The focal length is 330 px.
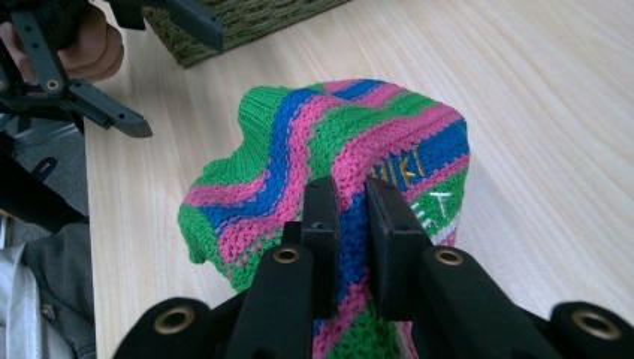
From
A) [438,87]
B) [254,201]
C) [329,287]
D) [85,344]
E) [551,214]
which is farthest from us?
[85,344]

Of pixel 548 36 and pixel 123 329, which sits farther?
pixel 548 36

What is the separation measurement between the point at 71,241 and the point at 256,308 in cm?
42.0

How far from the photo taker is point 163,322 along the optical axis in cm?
5.3

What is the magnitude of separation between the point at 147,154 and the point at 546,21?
13.84 inches

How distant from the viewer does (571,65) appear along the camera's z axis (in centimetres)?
24.4

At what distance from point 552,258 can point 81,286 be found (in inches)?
16.89

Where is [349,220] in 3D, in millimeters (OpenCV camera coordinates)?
(9, 12, 91)

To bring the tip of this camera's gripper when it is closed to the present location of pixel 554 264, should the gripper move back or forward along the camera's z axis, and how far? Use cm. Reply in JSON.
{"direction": "forward", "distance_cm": 7.8}

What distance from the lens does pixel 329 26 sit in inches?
12.03

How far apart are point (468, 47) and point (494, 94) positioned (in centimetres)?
5.2

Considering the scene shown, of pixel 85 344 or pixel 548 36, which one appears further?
pixel 85 344

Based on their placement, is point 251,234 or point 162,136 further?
point 162,136

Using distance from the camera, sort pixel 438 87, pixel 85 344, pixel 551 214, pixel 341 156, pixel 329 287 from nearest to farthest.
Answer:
pixel 329 287 → pixel 341 156 → pixel 551 214 → pixel 438 87 → pixel 85 344

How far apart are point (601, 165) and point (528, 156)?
4.3cm

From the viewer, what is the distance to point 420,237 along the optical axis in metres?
0.071

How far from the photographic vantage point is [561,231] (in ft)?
0.647

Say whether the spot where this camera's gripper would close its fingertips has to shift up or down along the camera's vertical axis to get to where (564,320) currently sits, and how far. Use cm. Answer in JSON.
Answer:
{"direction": "down", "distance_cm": 1.6}

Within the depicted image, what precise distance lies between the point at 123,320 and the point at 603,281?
300mm

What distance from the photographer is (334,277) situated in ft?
0.244

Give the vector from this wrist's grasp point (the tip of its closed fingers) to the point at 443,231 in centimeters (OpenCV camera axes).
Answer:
(4.0, 1.3, 1.3)

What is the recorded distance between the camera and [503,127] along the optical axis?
0.762 ft

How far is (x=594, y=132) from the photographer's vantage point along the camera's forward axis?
219 millimetres

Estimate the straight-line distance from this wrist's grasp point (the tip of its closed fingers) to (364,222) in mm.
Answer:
22

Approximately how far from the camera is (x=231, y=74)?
0.988 ft

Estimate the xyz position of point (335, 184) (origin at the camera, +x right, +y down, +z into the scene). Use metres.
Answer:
(0.006, 0.002, 0.096)

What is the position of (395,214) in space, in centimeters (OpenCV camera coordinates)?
(1.9, 0.8, 7.7)
